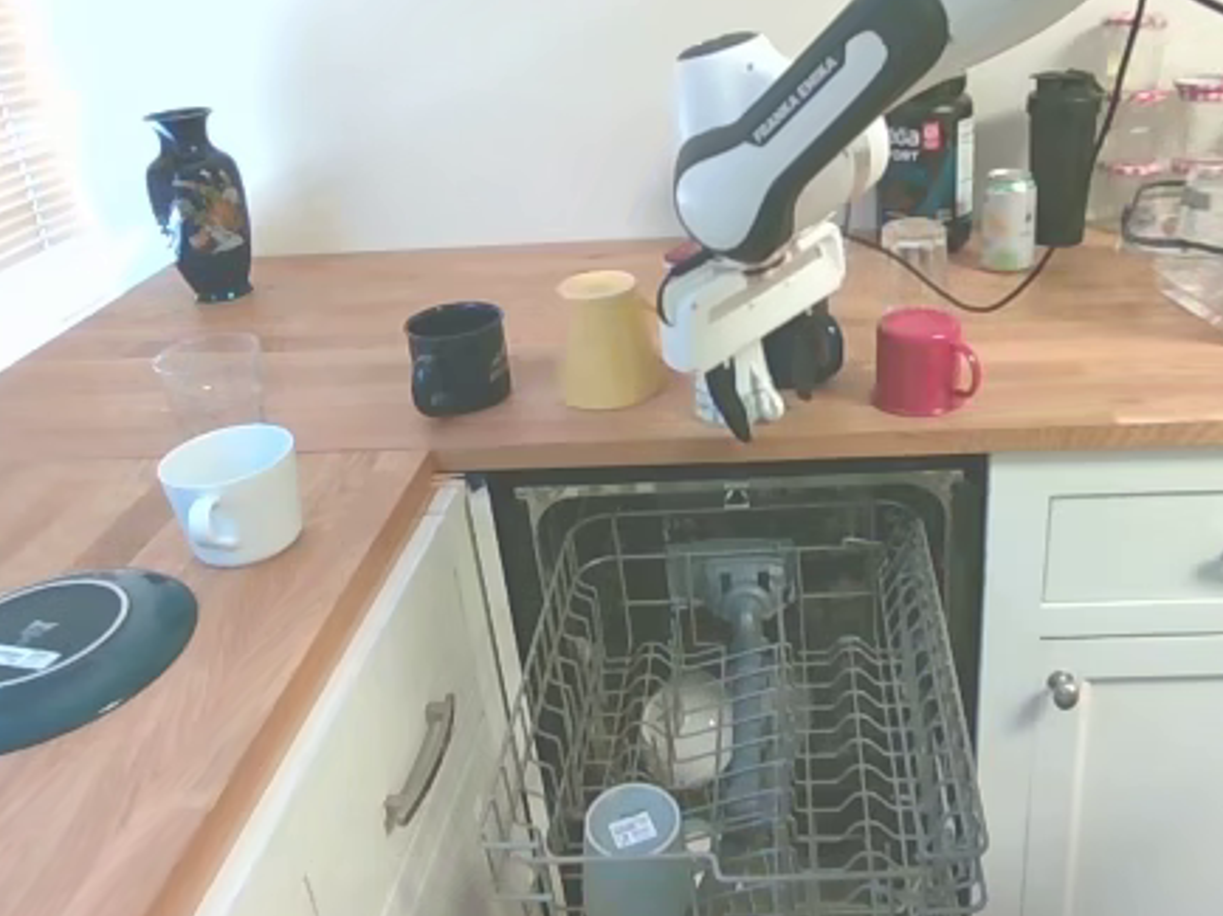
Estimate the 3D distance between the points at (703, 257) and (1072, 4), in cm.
36.8
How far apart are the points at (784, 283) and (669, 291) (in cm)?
12.2
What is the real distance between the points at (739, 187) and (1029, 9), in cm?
21.5
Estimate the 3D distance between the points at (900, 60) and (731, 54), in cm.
21.6
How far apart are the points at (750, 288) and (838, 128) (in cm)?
27.4
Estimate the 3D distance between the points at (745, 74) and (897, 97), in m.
0.196
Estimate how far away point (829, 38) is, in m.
0.679
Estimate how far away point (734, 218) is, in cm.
76.7
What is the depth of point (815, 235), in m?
0.974
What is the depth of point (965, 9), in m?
0.643
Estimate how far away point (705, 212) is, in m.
0.776
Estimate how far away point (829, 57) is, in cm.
68.2
